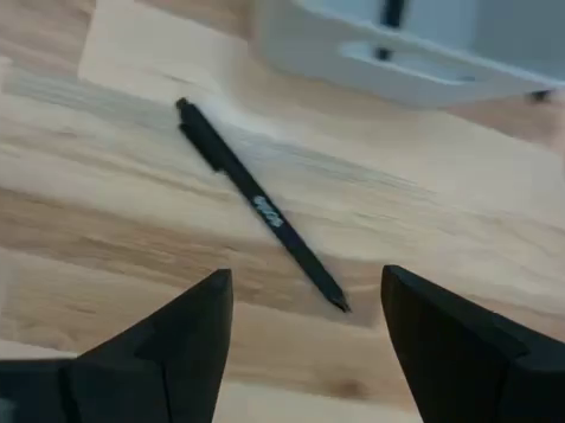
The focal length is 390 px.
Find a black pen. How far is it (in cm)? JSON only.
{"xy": [197, 128], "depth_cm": 18.9}
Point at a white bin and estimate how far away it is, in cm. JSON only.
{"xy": [554, 49], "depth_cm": 16.3}
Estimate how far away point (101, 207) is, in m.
0.189
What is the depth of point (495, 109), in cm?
22.7
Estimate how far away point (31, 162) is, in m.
0.181
